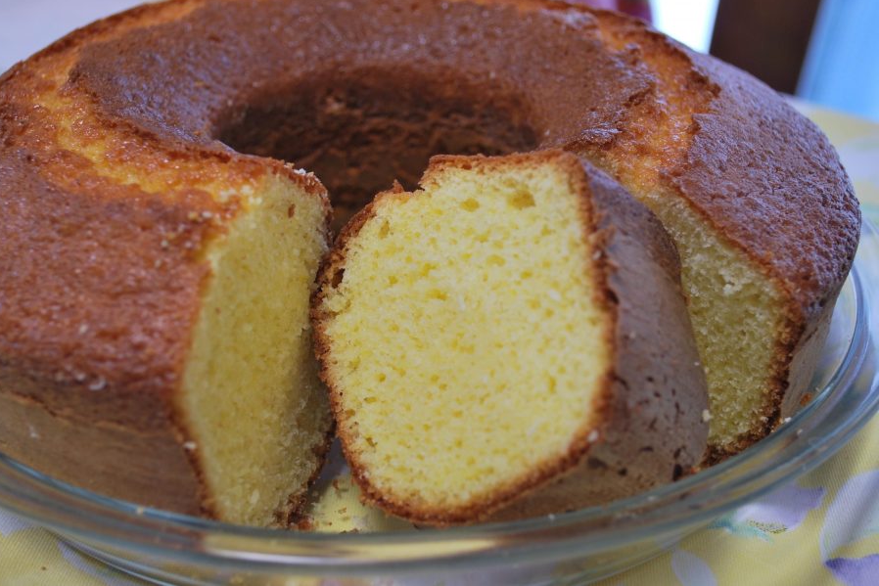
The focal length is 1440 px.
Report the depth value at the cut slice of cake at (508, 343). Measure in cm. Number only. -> 33.3
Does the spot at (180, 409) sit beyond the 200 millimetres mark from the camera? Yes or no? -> Yes
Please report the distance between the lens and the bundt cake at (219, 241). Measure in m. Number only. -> 0.333
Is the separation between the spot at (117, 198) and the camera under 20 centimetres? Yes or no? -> No
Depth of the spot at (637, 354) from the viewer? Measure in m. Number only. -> 0.319
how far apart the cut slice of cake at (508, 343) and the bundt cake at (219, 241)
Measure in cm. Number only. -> 7.1
